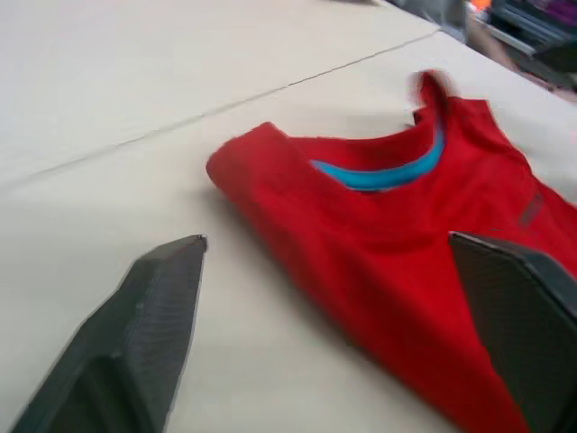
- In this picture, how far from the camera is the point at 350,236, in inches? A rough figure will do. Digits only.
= 5
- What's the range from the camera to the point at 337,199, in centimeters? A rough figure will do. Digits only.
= 14
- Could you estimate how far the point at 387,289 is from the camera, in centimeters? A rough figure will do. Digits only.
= 11
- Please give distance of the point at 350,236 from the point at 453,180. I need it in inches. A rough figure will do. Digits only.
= 4
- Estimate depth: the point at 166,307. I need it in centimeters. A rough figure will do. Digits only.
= 7
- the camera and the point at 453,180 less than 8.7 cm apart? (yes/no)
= no
